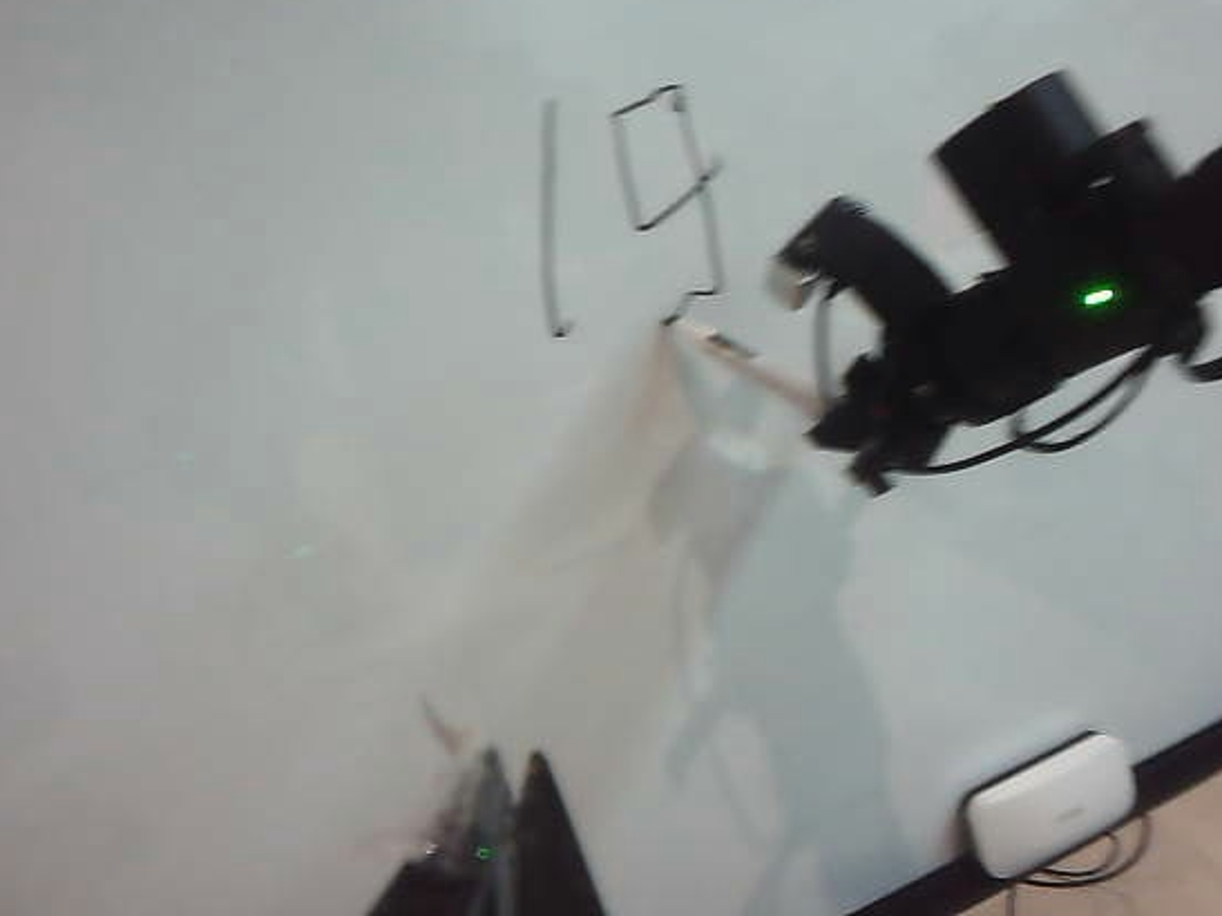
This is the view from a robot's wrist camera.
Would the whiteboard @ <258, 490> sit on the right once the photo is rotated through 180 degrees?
yes
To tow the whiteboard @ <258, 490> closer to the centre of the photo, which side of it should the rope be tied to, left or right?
right
